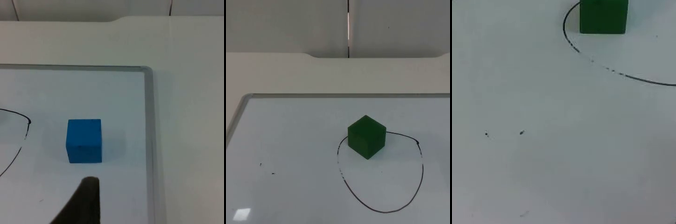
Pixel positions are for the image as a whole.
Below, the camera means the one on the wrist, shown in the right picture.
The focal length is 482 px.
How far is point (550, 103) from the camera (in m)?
0.481
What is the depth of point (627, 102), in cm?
47.4
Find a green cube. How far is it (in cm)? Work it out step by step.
Pixel: (603, 2)
Opposite edges: (580, 2), (628, 2)
Span in pixels = 628 - 580 = 48 px
Actual span ≈ 4.9 cm
Depth = focal length × actual span / span in pixels = 482 × 4.9 / 48 = 49.2 cm
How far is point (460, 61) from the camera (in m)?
0.529
